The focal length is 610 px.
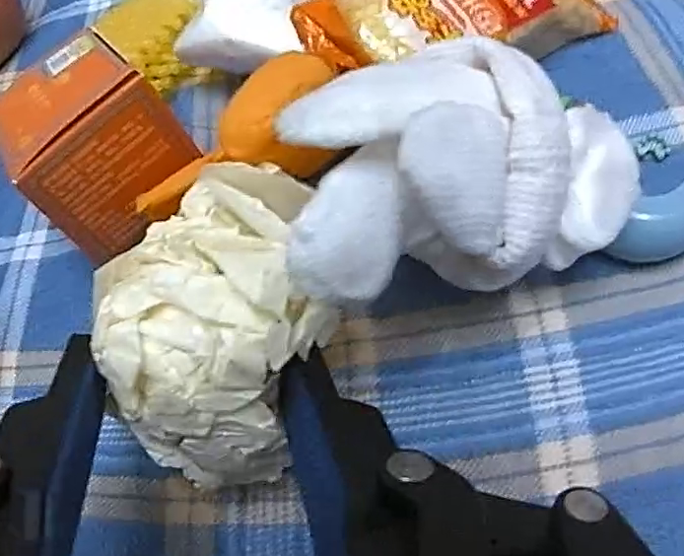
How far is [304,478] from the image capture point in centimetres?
9.7

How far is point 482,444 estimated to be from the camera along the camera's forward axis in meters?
0.130

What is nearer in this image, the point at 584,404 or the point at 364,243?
the point at 364,243

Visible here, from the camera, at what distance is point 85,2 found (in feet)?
0.877

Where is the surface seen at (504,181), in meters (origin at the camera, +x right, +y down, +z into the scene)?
(0.029, -0.016, 0.104)

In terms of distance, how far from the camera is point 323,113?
9.2 cm

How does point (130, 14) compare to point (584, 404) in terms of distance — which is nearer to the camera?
point (584, 404)

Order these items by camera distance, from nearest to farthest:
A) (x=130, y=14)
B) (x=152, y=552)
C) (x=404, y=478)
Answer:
(x=404, y=478)
(x=152, y=552)
(x=130, y=14)

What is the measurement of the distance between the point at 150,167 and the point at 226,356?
0.074 meters

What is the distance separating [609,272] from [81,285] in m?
0.150

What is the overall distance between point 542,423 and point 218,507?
0.075m

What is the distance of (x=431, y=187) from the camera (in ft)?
0.307

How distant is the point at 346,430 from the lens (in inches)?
3.77

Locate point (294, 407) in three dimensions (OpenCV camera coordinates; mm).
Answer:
(-8, 24, 109)

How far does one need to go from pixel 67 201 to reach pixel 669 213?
0.498 ft

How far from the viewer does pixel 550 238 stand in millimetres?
116

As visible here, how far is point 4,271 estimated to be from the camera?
18.2 centimetres

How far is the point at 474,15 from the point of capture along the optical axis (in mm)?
154

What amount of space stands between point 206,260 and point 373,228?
0.036m

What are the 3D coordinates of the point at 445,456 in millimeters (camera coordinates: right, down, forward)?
(24, 39, 130)

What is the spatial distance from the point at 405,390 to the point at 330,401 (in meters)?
0.041

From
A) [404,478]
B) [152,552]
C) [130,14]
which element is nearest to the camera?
[404,478]

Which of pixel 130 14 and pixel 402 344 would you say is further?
pixel 130 14
